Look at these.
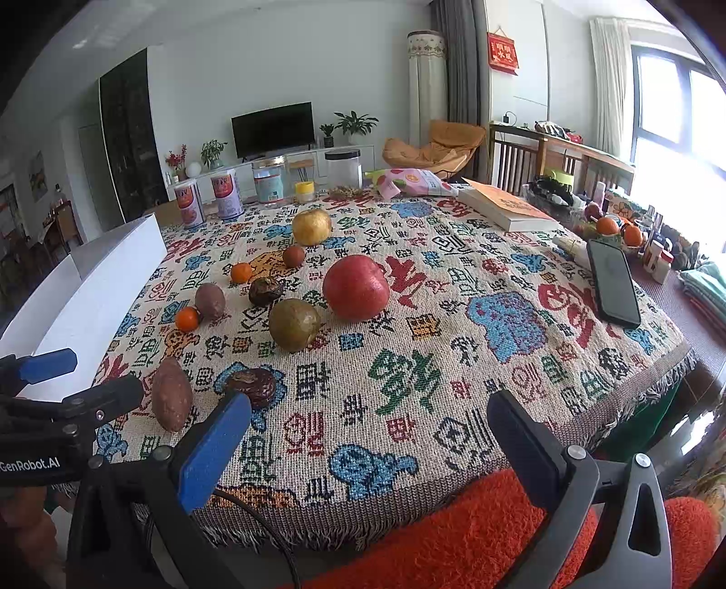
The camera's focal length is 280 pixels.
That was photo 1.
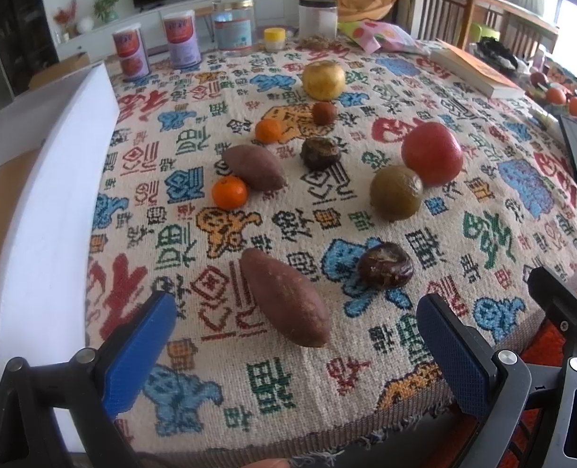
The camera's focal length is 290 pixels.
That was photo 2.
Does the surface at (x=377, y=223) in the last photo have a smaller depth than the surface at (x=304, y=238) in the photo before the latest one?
yes
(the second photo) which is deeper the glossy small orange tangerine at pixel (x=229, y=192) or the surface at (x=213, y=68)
the surface at (x=213, y=68)
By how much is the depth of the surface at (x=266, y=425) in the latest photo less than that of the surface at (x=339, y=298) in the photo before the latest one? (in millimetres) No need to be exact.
96 mm
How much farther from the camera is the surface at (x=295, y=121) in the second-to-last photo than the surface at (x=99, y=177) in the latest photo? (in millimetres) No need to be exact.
2060 mm
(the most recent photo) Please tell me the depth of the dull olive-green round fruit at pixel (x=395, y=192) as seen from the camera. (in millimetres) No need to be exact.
231 mm
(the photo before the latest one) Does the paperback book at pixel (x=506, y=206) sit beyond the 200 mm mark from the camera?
yes
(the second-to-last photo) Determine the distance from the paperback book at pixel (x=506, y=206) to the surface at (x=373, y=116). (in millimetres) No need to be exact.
2751 mm
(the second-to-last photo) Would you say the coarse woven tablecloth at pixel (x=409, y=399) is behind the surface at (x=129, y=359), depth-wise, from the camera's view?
no
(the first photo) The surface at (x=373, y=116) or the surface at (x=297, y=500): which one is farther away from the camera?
the surface at (x=373, y=116)
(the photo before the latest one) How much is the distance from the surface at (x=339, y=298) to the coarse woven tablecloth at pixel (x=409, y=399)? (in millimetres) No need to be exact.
111 mm
